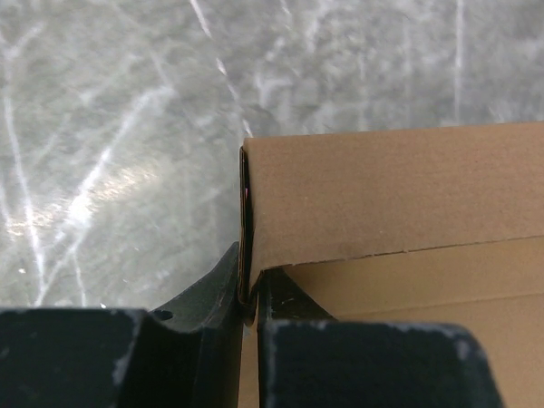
Give me the depth of the surface at column 16, row 161. Tell me briefly.
Answer:
Somewhere near 200 millimeters.
what depth is the surface at column 116, row 213 at
Answer in a sentence.
Answer:
I'd estimate 212 millimeters.
I'm trying to figure out how much farther back the surface at column 439, row 34 is than the surface at column 178, row 77. Any idea? Tell me briefly.
Answer:
34 millimeters farther.
Quick one: depth of the surface at column 417, row 83? Tell me briefly.
Answer:
About 249 millimeters from the camera.
Depth reading at the surface at column 0, row 38? Tell me briefly.
Answer:
Approximately 196 millimeters.
Estimate how far from the lens the surface at column 190, row 274 is. Tell me briefly.
Answer:
Roughly 222 millimeters from the viewpoint.
